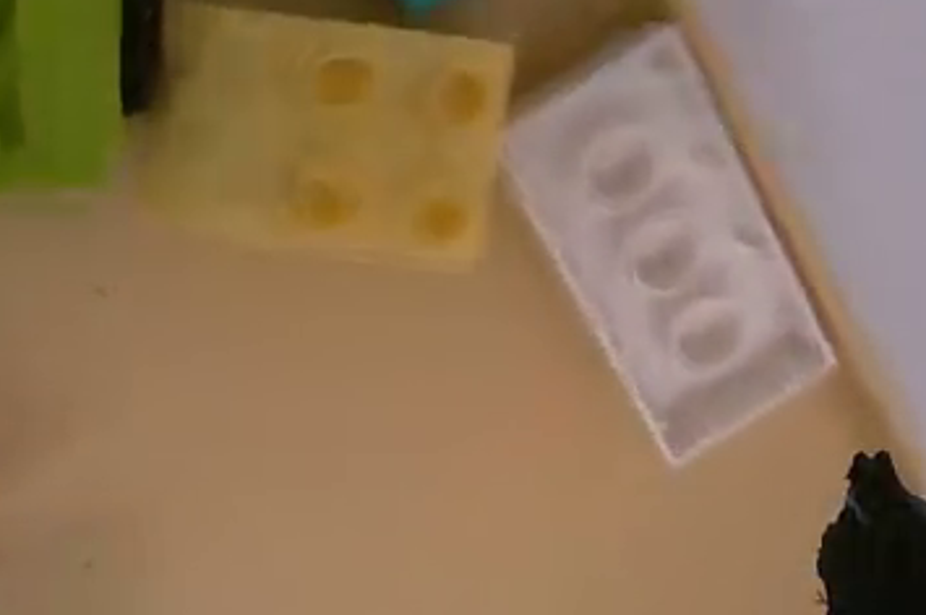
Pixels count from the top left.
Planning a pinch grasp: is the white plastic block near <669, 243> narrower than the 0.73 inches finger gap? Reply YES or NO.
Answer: NO
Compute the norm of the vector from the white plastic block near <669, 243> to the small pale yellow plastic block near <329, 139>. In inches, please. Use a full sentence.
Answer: The real-world distance between the white plastic block near <669, 243> and the small pale yellow plastic block near <329, 139> is approximately 2.3 inches.
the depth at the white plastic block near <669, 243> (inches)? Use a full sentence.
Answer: The distance from the camera to the white plastic block near <669, 243> comes out to 6.1 inches.
